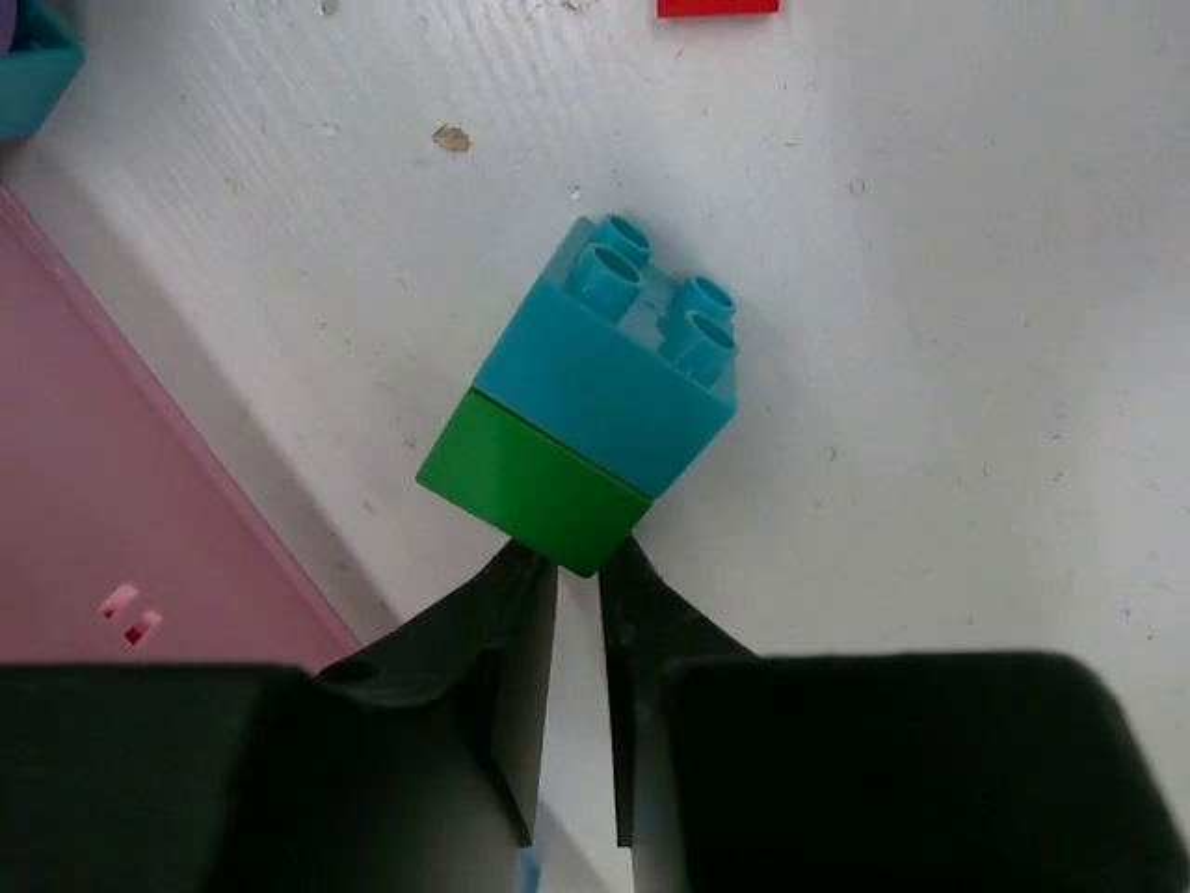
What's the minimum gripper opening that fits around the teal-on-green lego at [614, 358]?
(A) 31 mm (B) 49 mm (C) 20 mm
A

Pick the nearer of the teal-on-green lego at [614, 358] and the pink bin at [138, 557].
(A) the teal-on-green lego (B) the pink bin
A

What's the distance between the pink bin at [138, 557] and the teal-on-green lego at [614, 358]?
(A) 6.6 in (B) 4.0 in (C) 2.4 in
B

